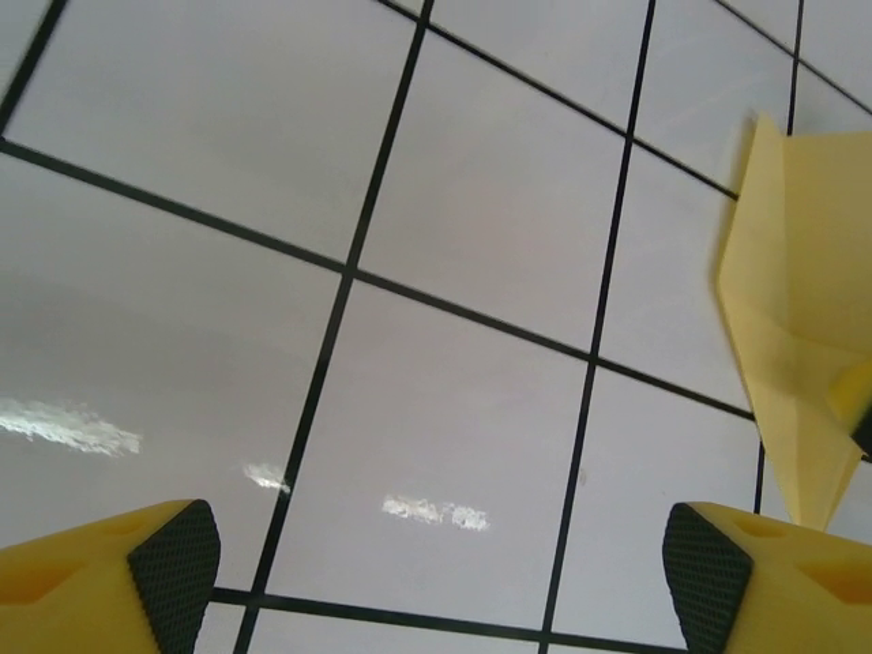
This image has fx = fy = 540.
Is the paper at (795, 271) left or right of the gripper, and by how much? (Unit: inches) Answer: The left-right offset of the paper at (795, 271) with respect to the end effector is 7 inches to the right.
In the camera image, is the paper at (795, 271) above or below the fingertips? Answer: In the camera image, the paper at (795, 271) is above the fingertips.
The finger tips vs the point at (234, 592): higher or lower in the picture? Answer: The finger tips are higher in the picture.
